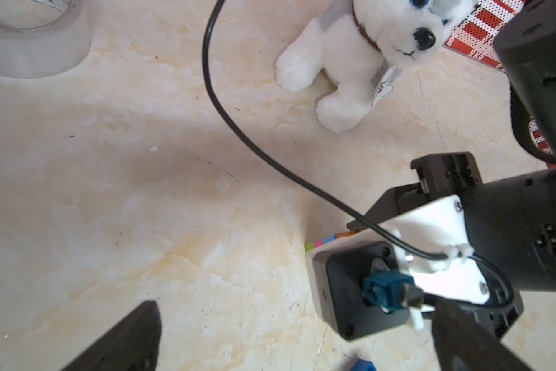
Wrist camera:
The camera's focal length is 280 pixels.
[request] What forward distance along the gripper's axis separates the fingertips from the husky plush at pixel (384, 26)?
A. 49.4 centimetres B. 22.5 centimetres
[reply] B
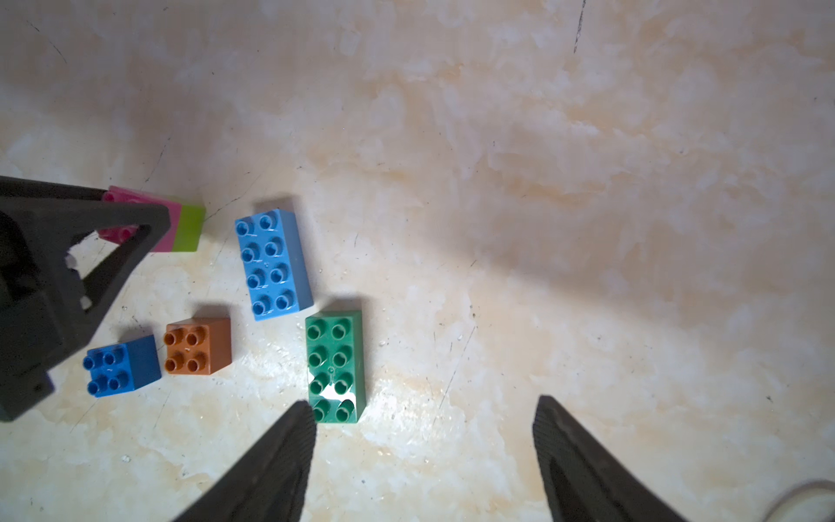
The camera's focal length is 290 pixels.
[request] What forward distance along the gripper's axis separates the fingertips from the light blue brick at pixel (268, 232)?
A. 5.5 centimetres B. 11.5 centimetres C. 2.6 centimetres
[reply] B
